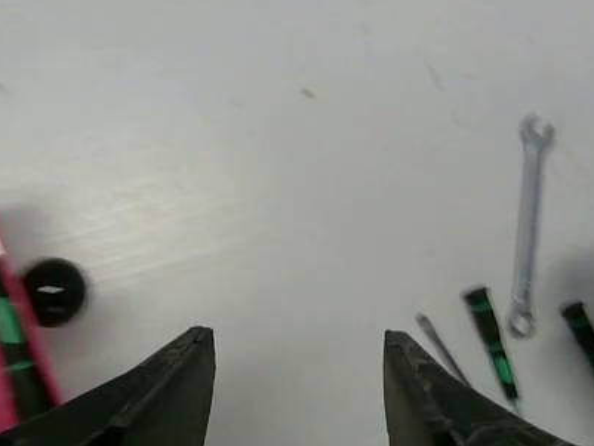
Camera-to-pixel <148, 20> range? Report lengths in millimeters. ~413 millimeters.
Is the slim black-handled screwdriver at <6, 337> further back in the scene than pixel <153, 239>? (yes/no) No.
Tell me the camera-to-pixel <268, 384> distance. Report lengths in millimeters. ~401 millimeters.
